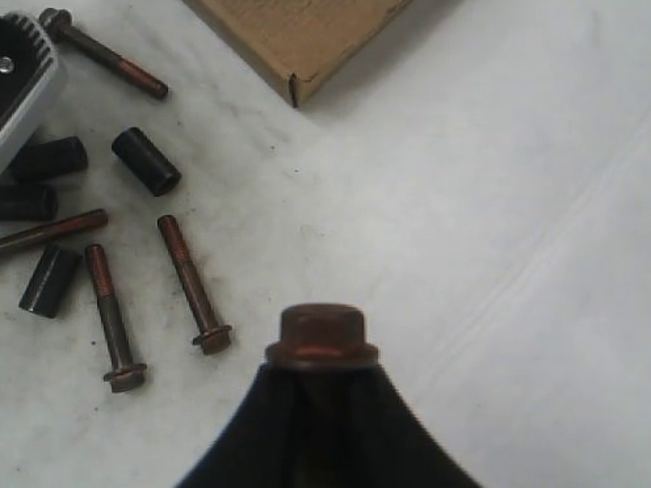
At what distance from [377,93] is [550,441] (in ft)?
0.655

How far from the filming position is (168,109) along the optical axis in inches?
13.64

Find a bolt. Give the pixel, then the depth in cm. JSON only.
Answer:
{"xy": [322, 336], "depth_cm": 10.6}

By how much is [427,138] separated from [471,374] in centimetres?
12.6

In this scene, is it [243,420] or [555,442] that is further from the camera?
[555,442]

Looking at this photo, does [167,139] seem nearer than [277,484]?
No

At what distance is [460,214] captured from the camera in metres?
0.341

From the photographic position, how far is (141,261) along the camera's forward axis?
0.333m

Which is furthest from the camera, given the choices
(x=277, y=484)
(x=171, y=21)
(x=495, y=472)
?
(x=171, y=21)

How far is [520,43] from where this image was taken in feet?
1.171

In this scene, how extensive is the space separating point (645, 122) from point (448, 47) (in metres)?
0.114

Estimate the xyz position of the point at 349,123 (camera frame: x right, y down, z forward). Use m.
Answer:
(0.013, -0.065, 0.348)

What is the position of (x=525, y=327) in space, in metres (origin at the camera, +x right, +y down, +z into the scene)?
(0.102, 0.043, 0.332)

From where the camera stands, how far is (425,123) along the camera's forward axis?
13.72 inches

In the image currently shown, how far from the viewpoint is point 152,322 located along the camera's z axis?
0.328 metres

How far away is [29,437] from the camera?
12.49 inches

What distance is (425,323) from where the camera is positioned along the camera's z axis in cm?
33.1

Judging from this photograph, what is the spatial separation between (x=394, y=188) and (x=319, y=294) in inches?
2.73
